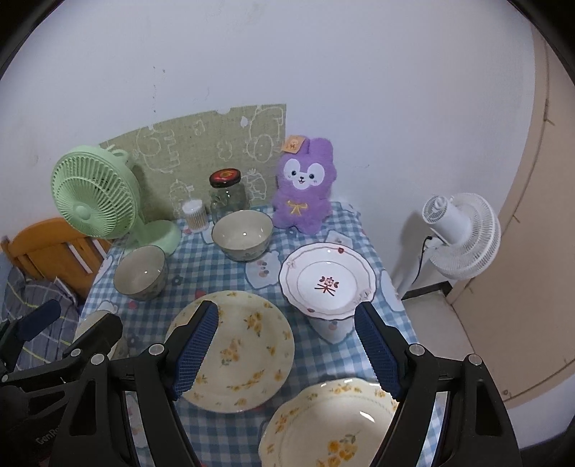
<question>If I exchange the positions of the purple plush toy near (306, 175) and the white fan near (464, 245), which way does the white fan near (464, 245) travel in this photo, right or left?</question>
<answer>left</answer>
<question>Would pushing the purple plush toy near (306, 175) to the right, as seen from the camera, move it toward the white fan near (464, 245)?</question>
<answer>yes</answer>
